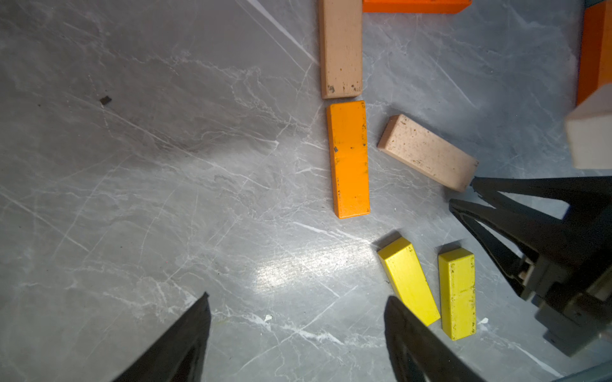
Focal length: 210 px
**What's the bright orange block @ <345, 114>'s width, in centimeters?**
3.0 cm.

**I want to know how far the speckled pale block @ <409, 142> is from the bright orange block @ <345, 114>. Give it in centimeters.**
5.9 cm.

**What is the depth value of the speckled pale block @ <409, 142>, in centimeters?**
17.6 cm.

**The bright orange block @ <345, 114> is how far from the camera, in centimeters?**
16.4 cm.

